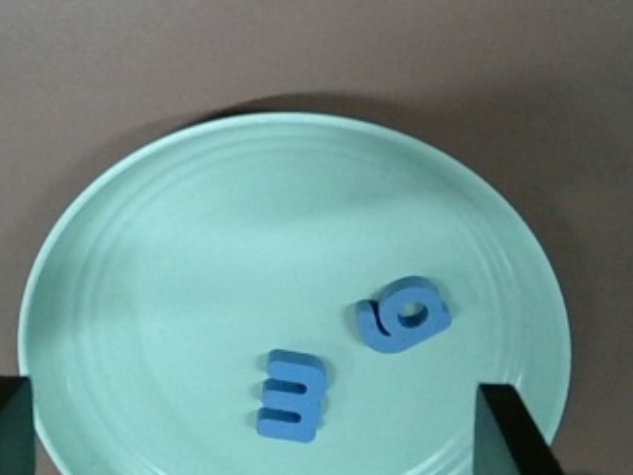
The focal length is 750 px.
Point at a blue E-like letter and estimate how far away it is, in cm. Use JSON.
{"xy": [292, 396], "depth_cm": 29.2}
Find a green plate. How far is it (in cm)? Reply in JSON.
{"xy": [182, 244], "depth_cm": 28.2}
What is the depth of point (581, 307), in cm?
29.0
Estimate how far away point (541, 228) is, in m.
0.280
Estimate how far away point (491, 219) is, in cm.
26.0
